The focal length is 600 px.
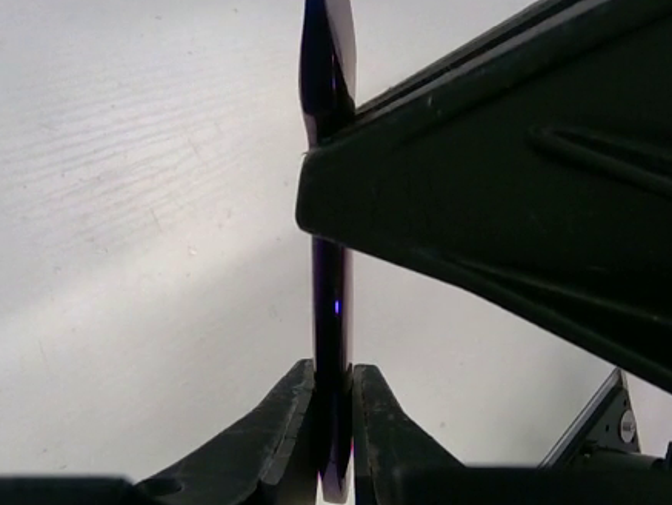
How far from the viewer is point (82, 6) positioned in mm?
242

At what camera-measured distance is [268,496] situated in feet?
0.237

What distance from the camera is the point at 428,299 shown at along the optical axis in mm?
363

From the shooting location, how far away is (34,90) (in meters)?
0.228

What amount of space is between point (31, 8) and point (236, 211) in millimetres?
108

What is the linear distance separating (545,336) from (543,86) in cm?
41.3

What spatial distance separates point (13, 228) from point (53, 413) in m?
0.069

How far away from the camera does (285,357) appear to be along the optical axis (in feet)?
0.959

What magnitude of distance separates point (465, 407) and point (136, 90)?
0.268 metres

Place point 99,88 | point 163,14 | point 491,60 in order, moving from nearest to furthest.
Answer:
point 491,60 < point 99,88 < point 163,14

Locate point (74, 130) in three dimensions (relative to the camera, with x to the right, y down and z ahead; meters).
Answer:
(-0.099, -0.046, 0.236)

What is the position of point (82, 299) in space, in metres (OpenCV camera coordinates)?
(-0.097, 0.018, 0.233)

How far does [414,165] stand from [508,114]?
1.4 cm

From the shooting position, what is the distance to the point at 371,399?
11.1 centimetres

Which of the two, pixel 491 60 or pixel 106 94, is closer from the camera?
pixel 491 60

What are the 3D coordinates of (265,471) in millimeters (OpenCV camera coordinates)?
(-9, 29, 79)

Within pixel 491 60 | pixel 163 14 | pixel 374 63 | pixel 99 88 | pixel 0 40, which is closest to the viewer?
pixel 491 60

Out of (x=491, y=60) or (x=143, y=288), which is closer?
(x=491, y=60)

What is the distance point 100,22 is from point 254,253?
11.2 centimetres

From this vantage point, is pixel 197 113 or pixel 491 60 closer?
pixel 491 60

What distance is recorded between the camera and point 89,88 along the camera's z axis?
0.241 metres

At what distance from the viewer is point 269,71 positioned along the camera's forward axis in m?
0.298

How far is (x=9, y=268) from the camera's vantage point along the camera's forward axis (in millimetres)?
217
